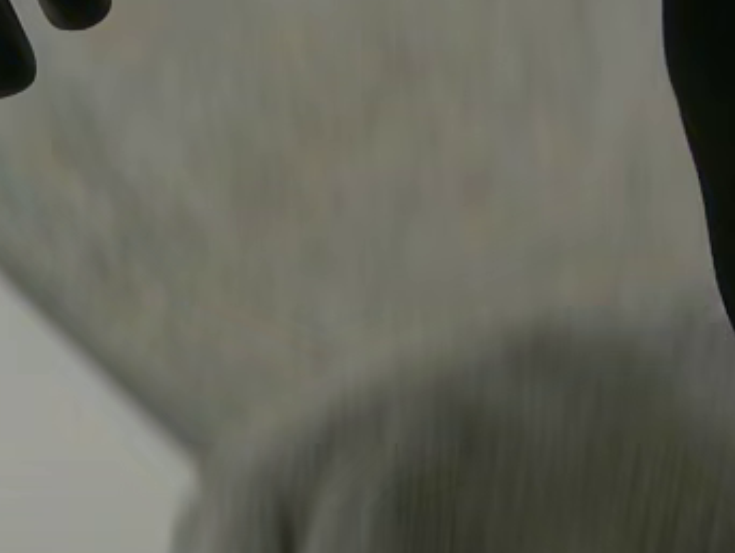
Distance between the point at (246,300) and the point at (542,235) please
Answer in inches. Return JSON.
Answer: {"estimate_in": 8.1}
Please determine how far apart the point at (523,257) and the point at (463,18) are. Answer in inches. Return JSON.
Answer: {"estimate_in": 6.4}
How far into the scene is the point at (471,239), counting from the camera? Answer in inches. Return JSON.
Answer: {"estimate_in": 22.7}
What depth does the camera see the point at (246,300) at? Answer in inches. Return JSON.
Answer: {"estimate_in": 22.8}
What distance is there between the point at (261,31) and the point at (471,239)? Answer in inches. Return JSON.
Answer: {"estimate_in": 7.7}
What's the depth to the point at (463,18)? Answer in inches. Return JSON.
Answer: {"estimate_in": 21.7}
Please tell me the depth of the point at (523,257) as seen from the camera. Answer in inches. Return JSON.
Answer: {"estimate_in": 22.9}
